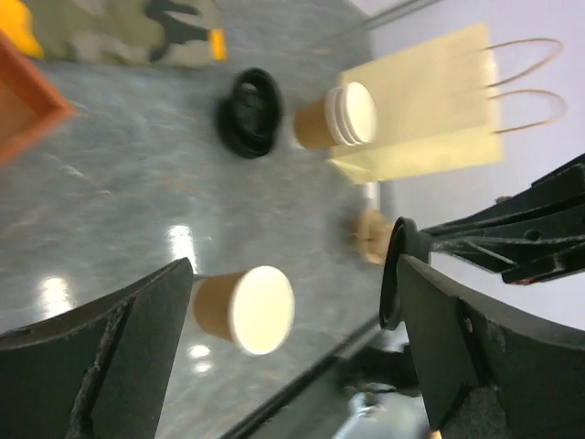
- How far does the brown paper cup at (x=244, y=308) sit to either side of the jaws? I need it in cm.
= left 4.9
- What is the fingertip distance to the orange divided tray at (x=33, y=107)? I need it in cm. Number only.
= 28.2
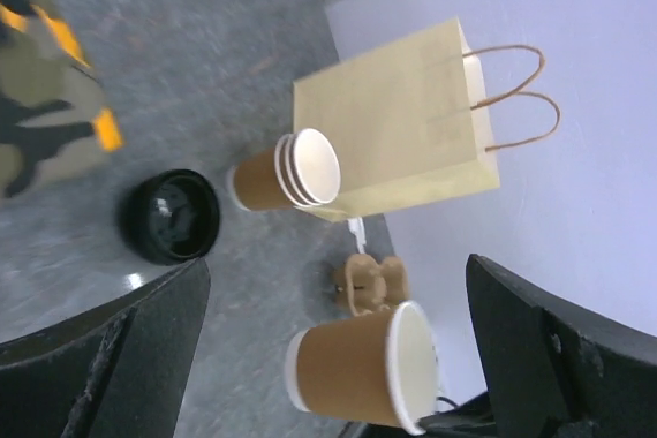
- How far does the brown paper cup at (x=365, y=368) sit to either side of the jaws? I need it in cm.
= right 1.8
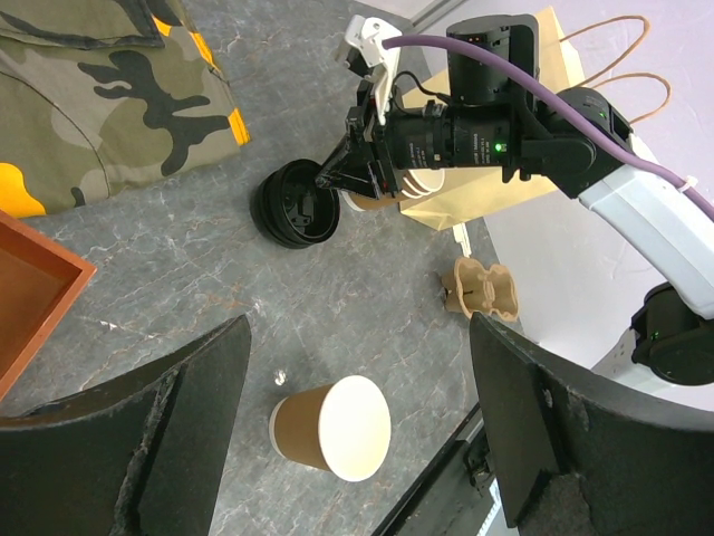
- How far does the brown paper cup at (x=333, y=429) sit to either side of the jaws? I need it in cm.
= left 2.4
